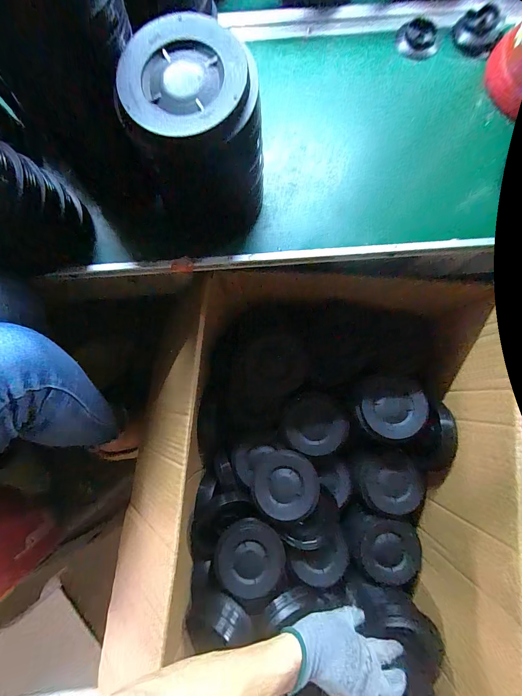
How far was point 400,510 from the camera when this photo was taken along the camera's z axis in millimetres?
563

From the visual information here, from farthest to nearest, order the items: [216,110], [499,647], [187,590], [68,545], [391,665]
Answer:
[68,545] > [187,590] > [391,665] > [499,647] > [216,110]

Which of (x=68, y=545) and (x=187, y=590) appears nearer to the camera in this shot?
(x=187, y=590)

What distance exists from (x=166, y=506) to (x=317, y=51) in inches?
27.30

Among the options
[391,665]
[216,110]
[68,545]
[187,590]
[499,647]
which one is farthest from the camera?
[68,545]

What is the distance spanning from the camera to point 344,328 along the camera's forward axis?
0.57 meters

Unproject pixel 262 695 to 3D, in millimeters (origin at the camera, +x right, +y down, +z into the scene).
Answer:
(1, 364, 315)

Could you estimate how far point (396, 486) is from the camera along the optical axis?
0.57 m

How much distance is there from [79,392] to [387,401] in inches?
18.87

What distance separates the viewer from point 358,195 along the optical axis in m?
0.41

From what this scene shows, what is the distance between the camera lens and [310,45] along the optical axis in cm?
45.9

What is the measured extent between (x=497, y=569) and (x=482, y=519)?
0.189 ft

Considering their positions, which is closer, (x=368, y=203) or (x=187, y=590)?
(x=368, y=203)

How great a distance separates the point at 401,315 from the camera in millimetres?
548

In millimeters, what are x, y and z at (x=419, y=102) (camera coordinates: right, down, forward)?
(233, -362, 444)

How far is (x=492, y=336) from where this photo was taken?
0.45 metres

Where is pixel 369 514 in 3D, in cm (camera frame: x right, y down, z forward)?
(20.5, 31.7, 57.1)

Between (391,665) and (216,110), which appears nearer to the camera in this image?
(216,110)

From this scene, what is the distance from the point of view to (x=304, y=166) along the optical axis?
40.5cm

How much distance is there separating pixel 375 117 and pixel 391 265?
0.21m

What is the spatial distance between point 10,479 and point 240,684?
1.850 ft

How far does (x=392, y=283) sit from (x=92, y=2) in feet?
1.61

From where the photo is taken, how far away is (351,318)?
0.56 meters
